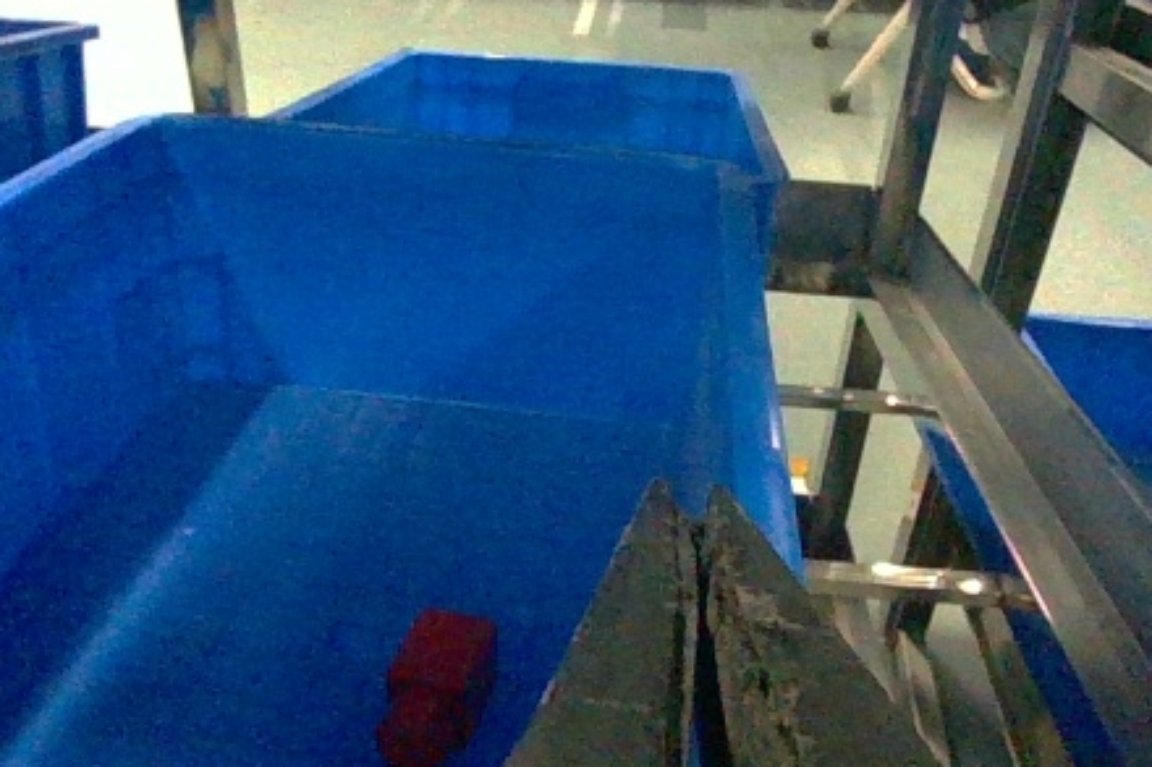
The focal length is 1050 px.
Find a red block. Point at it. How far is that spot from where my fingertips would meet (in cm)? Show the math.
Where the fingertips would meet: pixel (677, 516), depth ≈ 10.1 cm
Red block: pixel (441, 684), depth ≈ 38.5 cm
Forward = object depth - fingertip depth = 38.5 - 10.1 = 28.4 cm
Right of the fingertips ≈ -6.2 cm
Down from the fingertips ≈ 12.6 cm
Total distance = √(forward² + right² + down²) = √(28.4² + (-6.2)² + 12.6²) = 31.7 cm
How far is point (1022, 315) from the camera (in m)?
0.97
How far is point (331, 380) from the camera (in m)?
0.62
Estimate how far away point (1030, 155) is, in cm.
90.1
